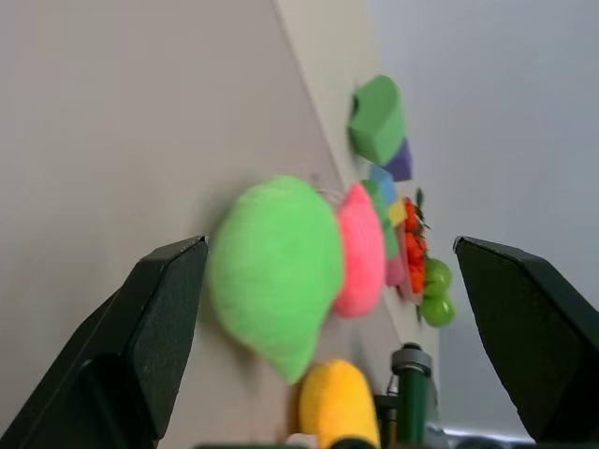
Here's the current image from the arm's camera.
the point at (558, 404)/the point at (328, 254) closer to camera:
The point at (558, 404)
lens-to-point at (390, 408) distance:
0.334 metres
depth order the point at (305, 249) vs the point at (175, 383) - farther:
The point at (305, 249)
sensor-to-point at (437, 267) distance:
0.684 metres
